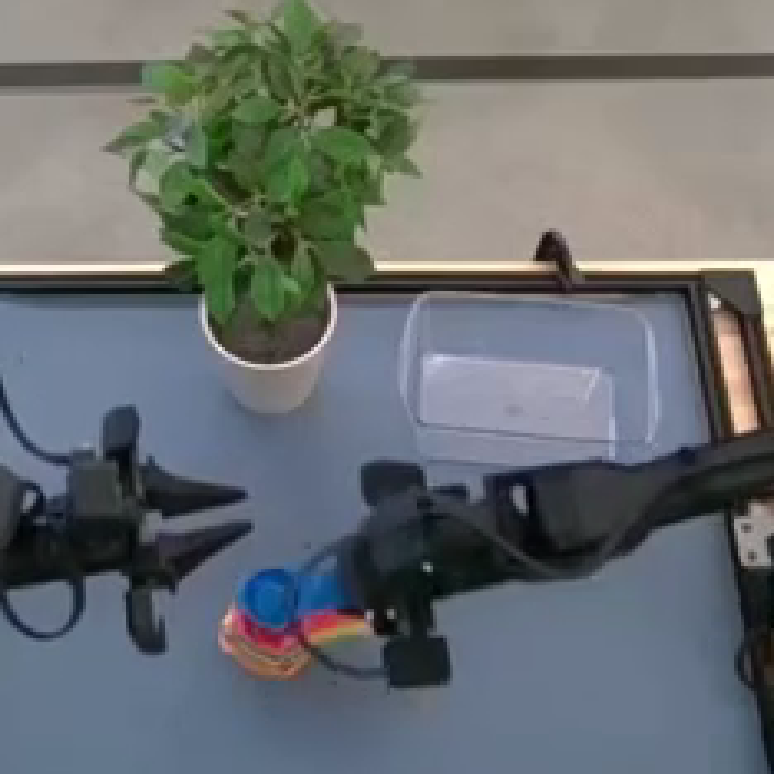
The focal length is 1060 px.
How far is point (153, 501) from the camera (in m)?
0.809
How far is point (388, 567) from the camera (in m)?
0.787
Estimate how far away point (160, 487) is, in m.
0.787
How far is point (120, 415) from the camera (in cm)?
81.1
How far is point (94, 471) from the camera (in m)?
0.733
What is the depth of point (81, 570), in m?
0.779
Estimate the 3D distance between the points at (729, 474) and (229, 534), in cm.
35.0
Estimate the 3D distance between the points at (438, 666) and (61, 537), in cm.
30.8
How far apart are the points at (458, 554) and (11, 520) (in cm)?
30.4
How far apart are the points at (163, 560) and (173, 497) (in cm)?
5.9
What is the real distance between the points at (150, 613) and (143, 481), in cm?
11.2
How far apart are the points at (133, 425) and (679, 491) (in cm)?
39.5
